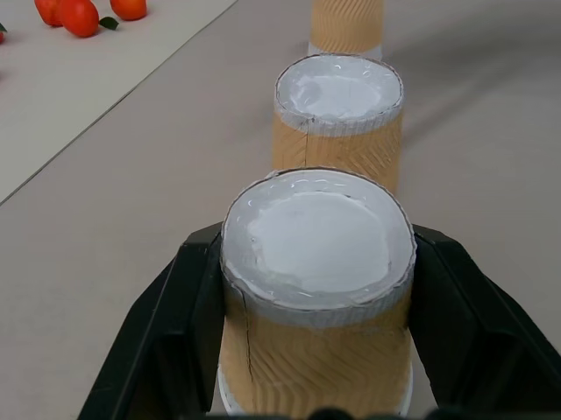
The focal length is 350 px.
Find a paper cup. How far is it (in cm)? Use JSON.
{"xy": [318, 255], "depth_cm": 7.8}
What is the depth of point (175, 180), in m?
0.222
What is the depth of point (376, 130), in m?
0.119
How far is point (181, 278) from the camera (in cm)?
6.9
